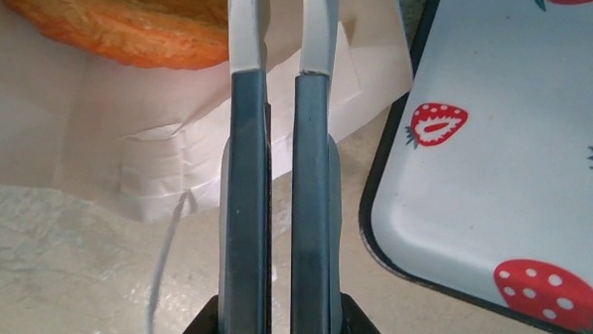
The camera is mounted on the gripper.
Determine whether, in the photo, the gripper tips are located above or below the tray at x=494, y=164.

below

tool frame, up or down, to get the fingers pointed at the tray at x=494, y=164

down

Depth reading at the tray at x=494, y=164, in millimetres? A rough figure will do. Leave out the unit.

263

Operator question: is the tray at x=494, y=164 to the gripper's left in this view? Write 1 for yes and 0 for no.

0

